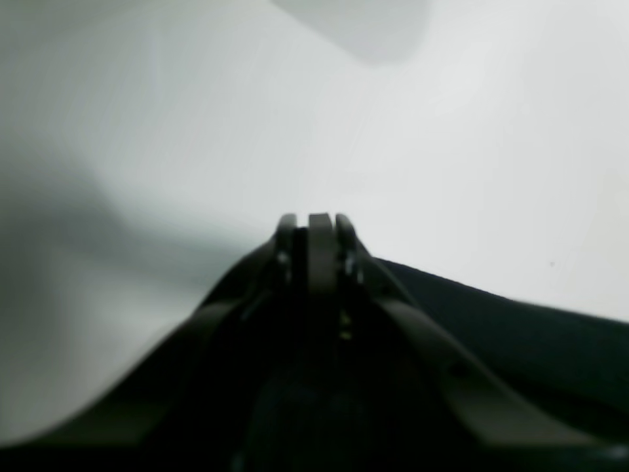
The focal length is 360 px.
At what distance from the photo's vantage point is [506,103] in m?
0.29

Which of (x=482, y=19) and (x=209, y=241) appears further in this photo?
(x=482, y=19)

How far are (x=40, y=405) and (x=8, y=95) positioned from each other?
20.9cm

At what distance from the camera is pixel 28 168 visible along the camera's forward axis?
0.23 metres

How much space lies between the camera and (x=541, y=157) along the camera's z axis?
281 millimetres

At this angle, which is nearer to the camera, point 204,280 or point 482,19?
point 204,280

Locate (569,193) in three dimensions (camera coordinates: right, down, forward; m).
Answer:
(0.195, -0.033, 0.274)

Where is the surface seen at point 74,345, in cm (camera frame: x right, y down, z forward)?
(-13.6, 6.2, 19.8)

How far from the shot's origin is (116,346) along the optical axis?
0.20m

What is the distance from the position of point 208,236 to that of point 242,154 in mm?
65

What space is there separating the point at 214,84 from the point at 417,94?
15.9 centimetres

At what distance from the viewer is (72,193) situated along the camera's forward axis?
0.745 feet

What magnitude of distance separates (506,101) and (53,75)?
0.35 meters

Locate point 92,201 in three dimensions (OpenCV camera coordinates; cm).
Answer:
(-14.3, -2.2, 22.7)

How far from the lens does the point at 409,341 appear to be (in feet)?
0.23

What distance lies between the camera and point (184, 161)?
24.4cm

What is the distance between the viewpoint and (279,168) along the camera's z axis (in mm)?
252

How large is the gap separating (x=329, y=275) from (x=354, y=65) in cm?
24.4

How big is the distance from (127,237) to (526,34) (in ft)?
1.23

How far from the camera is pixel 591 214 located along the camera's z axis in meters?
0.27
